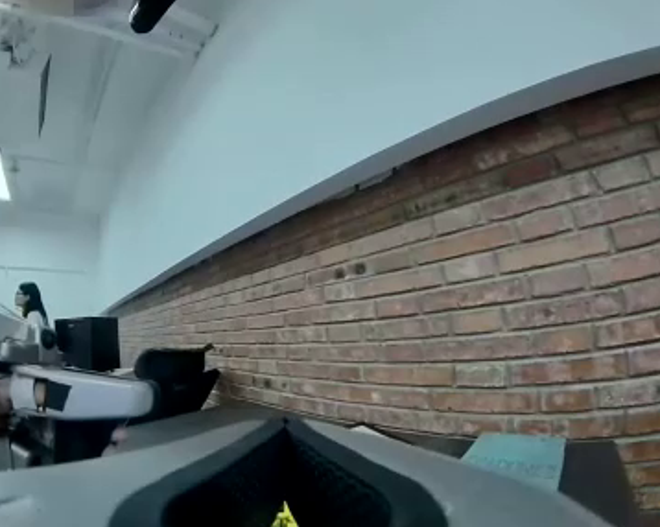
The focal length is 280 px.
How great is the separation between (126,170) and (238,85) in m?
2.172

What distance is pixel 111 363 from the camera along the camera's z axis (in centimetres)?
176.4

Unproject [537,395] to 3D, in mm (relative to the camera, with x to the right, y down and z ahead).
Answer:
(427, 252, 473)

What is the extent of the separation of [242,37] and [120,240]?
84.24 inches

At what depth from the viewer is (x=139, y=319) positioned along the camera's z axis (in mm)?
2115

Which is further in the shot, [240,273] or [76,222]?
[76,222]

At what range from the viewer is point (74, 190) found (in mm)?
2752

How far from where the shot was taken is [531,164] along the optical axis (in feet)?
1.732

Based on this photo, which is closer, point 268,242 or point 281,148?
point 281,148

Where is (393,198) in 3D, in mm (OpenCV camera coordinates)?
(167, -171, 727)

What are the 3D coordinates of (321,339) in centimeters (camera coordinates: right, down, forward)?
(-2.2, 23.3, 82.8)

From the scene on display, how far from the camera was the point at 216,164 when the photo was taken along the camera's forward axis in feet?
3.509

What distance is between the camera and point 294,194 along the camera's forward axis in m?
0.767

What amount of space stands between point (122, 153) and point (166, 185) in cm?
178.2

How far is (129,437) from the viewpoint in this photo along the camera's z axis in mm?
589

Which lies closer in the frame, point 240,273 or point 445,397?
point 445,397

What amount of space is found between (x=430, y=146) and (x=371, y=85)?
8.21 inches

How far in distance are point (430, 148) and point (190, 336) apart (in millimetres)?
1432

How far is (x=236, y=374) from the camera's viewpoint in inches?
42.85

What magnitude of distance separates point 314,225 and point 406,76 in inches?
19.38

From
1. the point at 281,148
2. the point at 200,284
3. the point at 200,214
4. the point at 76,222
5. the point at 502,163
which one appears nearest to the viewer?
the point at 502,163

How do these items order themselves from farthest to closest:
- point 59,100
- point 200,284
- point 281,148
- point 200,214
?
point 59,100
point 200,284
point 200,214
point 281,148

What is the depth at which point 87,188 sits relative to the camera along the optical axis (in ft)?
9.196
